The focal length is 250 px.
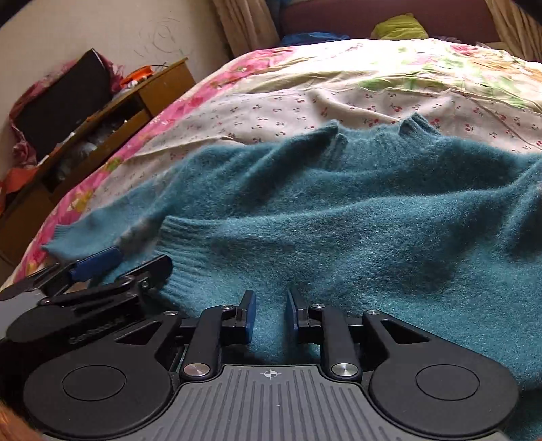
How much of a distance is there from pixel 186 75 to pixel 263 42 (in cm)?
93.0

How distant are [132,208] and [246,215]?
0.589ft

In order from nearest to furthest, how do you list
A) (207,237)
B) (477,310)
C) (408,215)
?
(477,310)
(408,215)
(207,237)

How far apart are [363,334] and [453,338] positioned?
3.03 inches

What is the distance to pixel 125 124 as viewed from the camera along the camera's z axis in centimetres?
97.6

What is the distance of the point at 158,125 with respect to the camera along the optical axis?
64.8 cm

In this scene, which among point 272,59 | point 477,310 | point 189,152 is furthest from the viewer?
point 272,59

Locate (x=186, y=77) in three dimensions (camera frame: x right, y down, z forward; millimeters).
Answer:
(-473, -866, 1143)

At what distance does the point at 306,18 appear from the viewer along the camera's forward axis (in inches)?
54.97

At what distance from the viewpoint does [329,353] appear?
0.06 metres

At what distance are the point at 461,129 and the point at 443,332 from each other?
0.800ft

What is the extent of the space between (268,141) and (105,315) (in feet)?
0.85

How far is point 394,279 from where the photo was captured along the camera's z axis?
13.0 centimetres

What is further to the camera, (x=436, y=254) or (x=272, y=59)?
(x=272, y=59)

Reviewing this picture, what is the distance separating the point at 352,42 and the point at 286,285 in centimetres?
93.2

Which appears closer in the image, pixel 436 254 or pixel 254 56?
pixel 436 254

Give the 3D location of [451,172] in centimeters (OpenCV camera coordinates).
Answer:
(14.5, -5.0, 16.2)

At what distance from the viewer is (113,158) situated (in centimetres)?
55.4

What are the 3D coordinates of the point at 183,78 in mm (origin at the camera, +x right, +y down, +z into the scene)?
(-485, -855, 1134)

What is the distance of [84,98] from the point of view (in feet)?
3.30

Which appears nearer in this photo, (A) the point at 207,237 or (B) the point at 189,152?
(A) the point at 207,237

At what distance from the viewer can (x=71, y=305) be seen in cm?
11.4

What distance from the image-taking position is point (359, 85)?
0.33 meters
